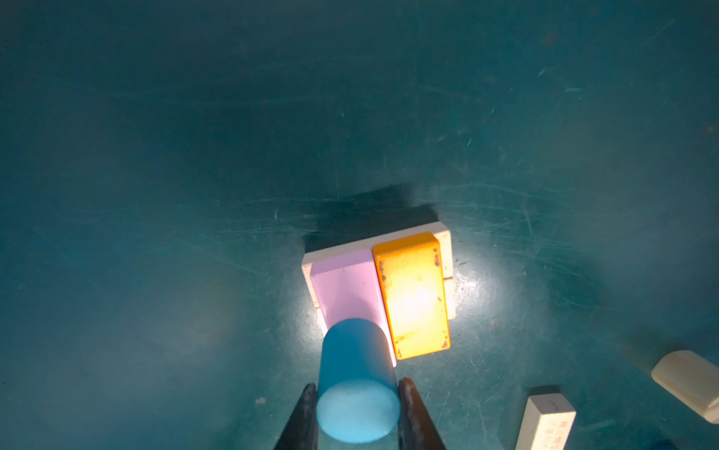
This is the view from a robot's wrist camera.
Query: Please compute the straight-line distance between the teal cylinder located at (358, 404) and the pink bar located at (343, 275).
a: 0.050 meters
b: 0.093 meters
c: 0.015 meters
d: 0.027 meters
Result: a: 0.050 meters
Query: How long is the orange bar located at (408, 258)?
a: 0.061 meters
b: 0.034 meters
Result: a: 0.061 meters
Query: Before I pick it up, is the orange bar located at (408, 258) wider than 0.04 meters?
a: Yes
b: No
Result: b: No
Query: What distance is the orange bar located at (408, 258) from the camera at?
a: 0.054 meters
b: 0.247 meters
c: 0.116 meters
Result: c: 0.116 meters
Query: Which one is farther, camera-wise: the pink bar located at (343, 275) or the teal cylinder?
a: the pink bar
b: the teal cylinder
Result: a: the pink bar
